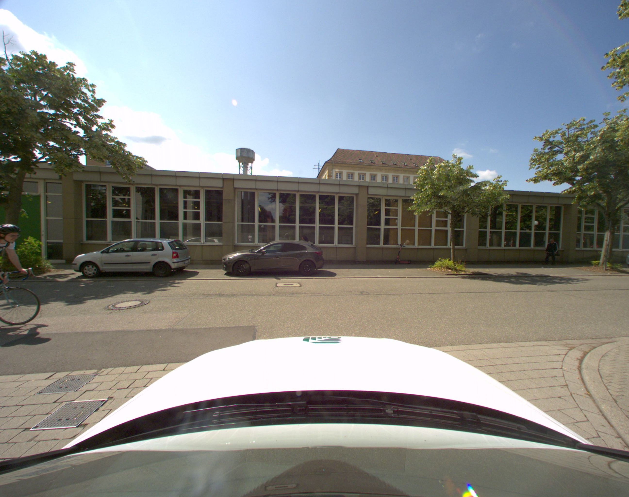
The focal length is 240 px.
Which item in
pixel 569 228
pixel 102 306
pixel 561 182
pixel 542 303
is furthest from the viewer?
pixel 569 228

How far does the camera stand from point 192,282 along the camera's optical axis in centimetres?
850

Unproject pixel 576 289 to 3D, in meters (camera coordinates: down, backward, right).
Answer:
(1.40, -7.88, 8.62)

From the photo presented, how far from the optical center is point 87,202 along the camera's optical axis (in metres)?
12.6

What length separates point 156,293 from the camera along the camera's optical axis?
6.56m

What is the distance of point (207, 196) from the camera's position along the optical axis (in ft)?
47.8

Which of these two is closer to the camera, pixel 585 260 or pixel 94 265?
pixel 94 265

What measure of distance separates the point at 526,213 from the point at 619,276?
766cm

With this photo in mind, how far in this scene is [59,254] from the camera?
42.8 feet

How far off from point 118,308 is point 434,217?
628 inches

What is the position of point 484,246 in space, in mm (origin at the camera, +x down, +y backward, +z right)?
(-32, -15887, 11171)

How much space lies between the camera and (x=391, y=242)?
49.4 ft

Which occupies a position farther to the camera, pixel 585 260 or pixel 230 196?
pixel 585 260

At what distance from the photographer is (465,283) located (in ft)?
29.1

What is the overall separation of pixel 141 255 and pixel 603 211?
23013mm

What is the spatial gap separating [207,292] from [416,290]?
247 inches

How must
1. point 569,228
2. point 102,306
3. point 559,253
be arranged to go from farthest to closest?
point 569,228 > point 559,253 > point 102,306

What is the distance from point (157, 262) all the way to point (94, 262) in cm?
209

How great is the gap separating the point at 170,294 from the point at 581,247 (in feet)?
83.5

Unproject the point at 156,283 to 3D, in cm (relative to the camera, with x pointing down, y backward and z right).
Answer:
(125, -814, -562)

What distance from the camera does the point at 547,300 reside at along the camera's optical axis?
21.0 feet

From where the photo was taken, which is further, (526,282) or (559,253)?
(559,253)

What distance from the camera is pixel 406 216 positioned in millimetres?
15130
